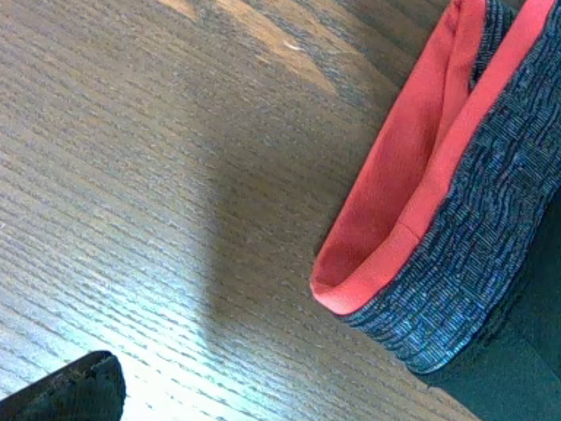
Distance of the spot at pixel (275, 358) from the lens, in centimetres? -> The camera is 17.9 cm from the spot at pixel (275, 358).
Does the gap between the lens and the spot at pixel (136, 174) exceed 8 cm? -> yes
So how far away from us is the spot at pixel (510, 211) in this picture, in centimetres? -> Depth: 16.8 cm.
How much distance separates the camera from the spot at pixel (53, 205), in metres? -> Somewhere near 0.182 m.
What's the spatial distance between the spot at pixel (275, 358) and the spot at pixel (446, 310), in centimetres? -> My estimate is 6.5 cm.
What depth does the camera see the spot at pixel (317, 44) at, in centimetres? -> I'd estimate 18.6 cm.
